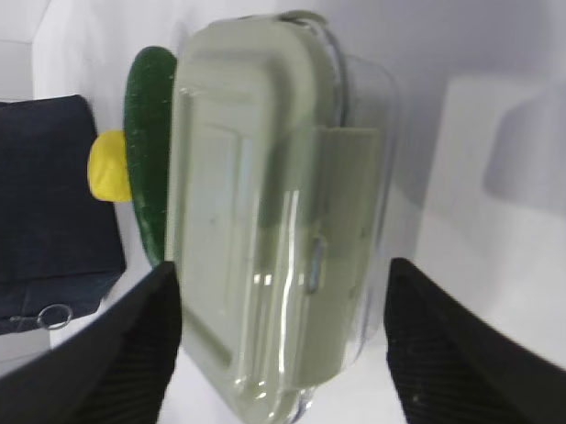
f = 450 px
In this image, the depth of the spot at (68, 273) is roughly 419 mm.
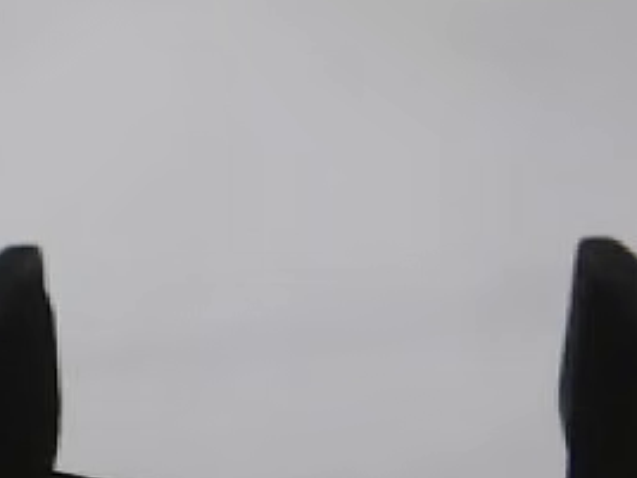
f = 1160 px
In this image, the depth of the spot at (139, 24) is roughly 390 mm.
